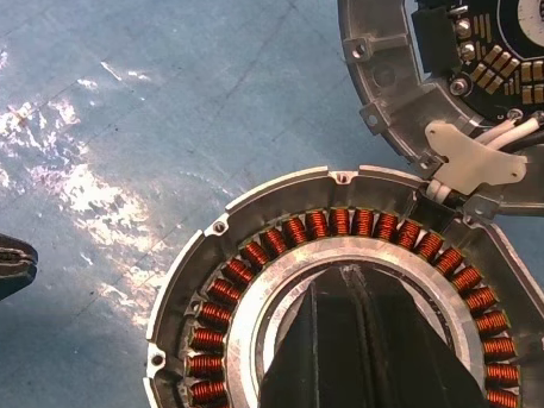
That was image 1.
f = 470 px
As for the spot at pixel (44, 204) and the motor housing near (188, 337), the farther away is the spot at pixel (44, 204).
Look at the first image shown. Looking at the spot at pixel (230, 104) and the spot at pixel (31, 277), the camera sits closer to the spot at pixel (31, 277).
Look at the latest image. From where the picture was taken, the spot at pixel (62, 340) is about 14.2 cm away.
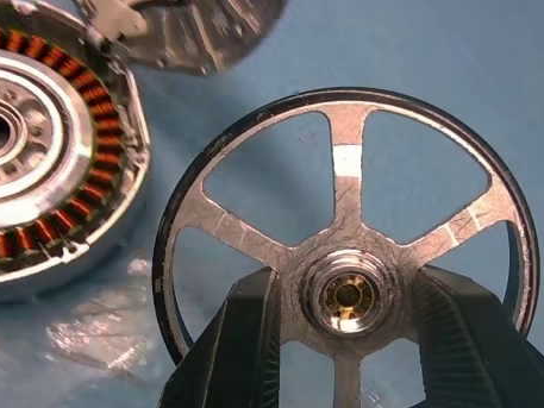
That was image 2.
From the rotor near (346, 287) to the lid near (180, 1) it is 10.3 cm.
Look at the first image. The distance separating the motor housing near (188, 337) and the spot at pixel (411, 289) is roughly 5.6 cm.
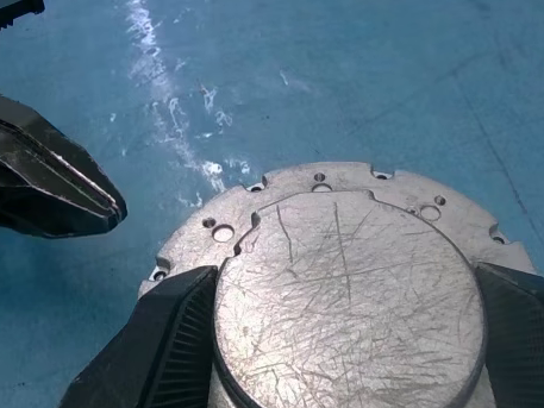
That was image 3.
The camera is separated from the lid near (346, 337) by 8.8 cm.
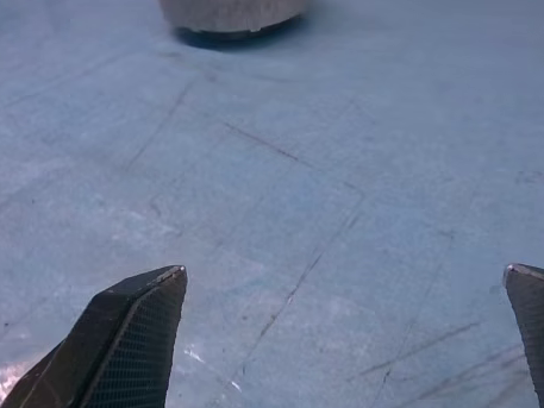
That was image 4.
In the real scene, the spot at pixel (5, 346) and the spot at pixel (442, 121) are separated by 19.4 cm, point to point.
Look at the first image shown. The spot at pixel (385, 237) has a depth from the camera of 12.3 cm.
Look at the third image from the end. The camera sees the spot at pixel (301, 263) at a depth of 9.7 cm.
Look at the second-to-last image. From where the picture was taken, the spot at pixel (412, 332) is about 8.7 cm away.
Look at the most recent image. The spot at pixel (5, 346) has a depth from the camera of 14.3 cm.
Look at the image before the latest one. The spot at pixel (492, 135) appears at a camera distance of 18.9 cm.
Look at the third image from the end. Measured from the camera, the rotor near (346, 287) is 9.5 cm away.
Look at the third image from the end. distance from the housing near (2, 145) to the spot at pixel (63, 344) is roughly 6.8 cm
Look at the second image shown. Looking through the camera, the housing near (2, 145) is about 15.3 cm away.
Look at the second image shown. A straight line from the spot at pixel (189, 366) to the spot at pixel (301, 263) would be 3.5 cm long.
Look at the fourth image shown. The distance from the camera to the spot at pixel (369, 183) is 18.8 cm.
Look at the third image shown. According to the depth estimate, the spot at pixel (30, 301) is 15.1 cm from the camera.
